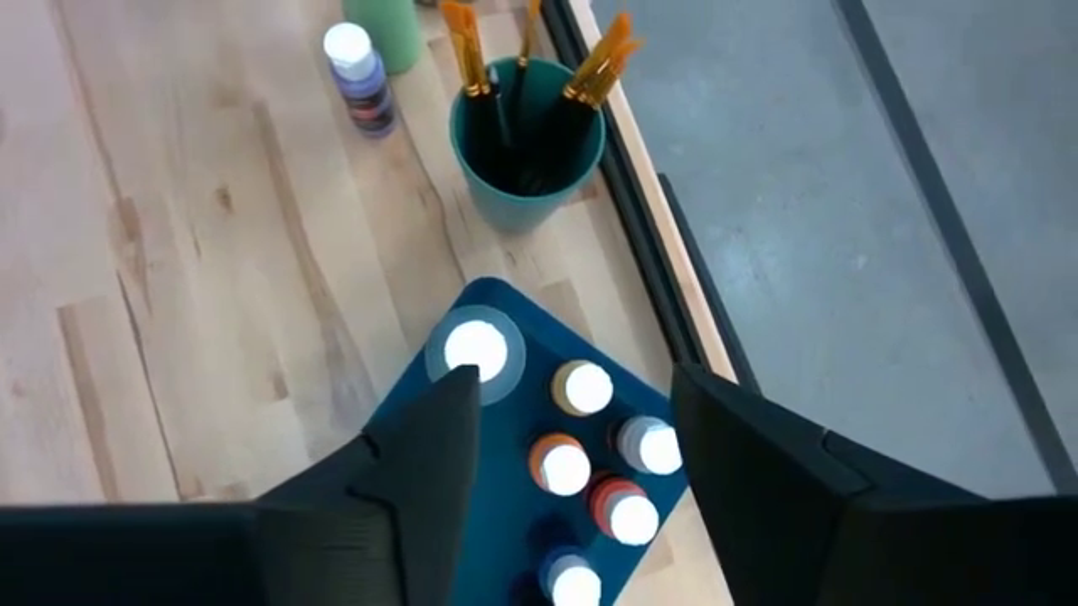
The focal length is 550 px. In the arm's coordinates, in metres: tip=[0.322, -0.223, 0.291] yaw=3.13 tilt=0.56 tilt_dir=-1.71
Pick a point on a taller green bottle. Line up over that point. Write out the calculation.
Taller green bottle: at (401, 36)
Spot straight below the gripper: (518, 406)
Error right in the picture ≈ -0.088 m
Error up in the picture ≈ 0.258 m
Picture right, in the arm's axes = (cos(yaw), sin(yaw)) = (cos(3.13), sin(3.13)) = (-1.000, 0.012)
Picture up, in the arm's axes = (-sin(yaw), cos(yaw)) = (-0.012, -1.000)
Move = error right * picture right + error up * picture up = -0.088 * (-1.000, 0.012) + 0.258 * (-0.012, -1.000) = (0.085, -0.259) m
Goal = tip + move = (0.322, -0.223) + (0.085, -0.259) = (0.407, -0.482) m
Distance to move = sqrt(0.085^2 + (-0.259)^2) = 0.273 m
Already lined up (within 0.02 m)? 0.273 >= 0.02, so no
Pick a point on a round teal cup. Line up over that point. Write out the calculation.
Round teal cup: at (533, 209)
Spot straight below the gripper: (518, 406)
Error right in the picture ≈ 0.003 m
Error up in the picture ≈ 0.113 m
Picture right, in the arm's axes = (cos(yaw), sin(yaw)) = (cos(3.13), sin(3.13)) = (-1.000, 0.012)
Picture up, in the arm's axes = (-sin(yaw), cos(yaw)) = (-0.012, -1.000)
Move = error right * picture right + error up * picture up = 0.003 * (-1.000, 0.012) + 0.113 * (-0.012, -1.000) = (-0.004, -0.113) m
Goal = tip + move = (0.322, -0.223) + (-0.004, -0.113) = (0.318, -0.336) m
Distance to move = sqrt((-0.004)^2 + (-0.113)^2) = 0.113 m
Already lined up (within 0.02 m)? 0.113 >= 0.02, so no
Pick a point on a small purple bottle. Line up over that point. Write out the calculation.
Small purple bottle: at (357, 68)
Spot straight below the gripper: (518, 406)
Error right in the picture ≈ -0.104 m
Error up in the picture ≈ 0.201 m
Picture right, in the arm's axes = (cos(yaw), sin(yaw)) = (cos(3.13), sin(3.13)) = (-1.000, 0.012)
Picture up, in the arm's axes = (-sin(yaw), cos(yaw)) = (-0.012, -1.000)
Move = error right * picture right + error up * picture up = -0.104 * (-1.000, 0.012) + 0.201 * (-0.012, -1.000) = (0.102, -0.202) m
Goal = tip + move = (0.322, -0.223) + (0.102, -0.202) = (0.424, -0.425) m
Distance to move = sqrt(0.102^2 + (-0.202)^2) = 0.226 m
Already lined up (within 0.02 m)? 0.226 >= 0.02, so no
